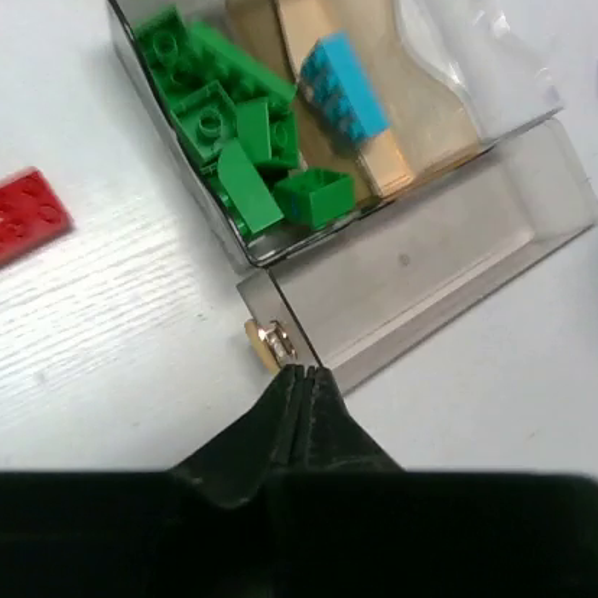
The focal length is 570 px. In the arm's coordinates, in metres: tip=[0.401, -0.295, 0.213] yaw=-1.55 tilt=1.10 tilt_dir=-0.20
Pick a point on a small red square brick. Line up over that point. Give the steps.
Small red square brick: at (2, 223)
Going straight down, the gripper lands at: (187, 396)
Offset right in the image ≈ -0.098 m
Offset up in the image ≈ 0.083 m
Image right, in the arm's axes = (cos(yaw), sin(yaw)) = (cos(-1.55), sin(-1.55)) = (0.021, -1.000)
Image up, in the arm's axes = (-sin(yaw), cos(yaw)) = (1.000, 0.021)
Move = offset right × image right + offset up × image up = -0.098 × (0.021, -1.000) + 0.083 × (1.000, 0.021) = (0.081, 0.100) m
Goal = tip + move = (0.401, -0.295) + (0.081, 0.100) = (0.482, -0.195) m
Length of the move = √(0.081² + 0.100²) = 0.129 m
Lined up before moving (within 0.02 m)? 0.129 ≥ 0.02, so no
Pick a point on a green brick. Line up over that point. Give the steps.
Green brick: at (317, 195)
Going straight down, the gripper lands at: (187, 396)
Offset right in the image ≈ 0.052 m
Offset up in the image ≈ 0.104 m
Image right, in the arm's axes = (cos(yaw), sin(yaw)) = (cos(-1.55), sin(-1.55)) = (0.021, -1.000)
Image up, in the arm's axes = (-sin(yaw), cos(yaw)) = (1.000, 0.021)
Move = offset right × image right + offset up × image up = 0.052 × (0.021, -1.000) + 0.104 × (1.000, 0.021) = (0.105, -0.050) m
Goal = tip + move = (0.401, -0.295) + (0.105, -0.050) = (0.506, -0.345) m
Length of the move = √(0.105² + (-0.050)²) = 0.116 m
Lined up before moving (within 0.02 m)? 0.116 ≥ 0.02, so no
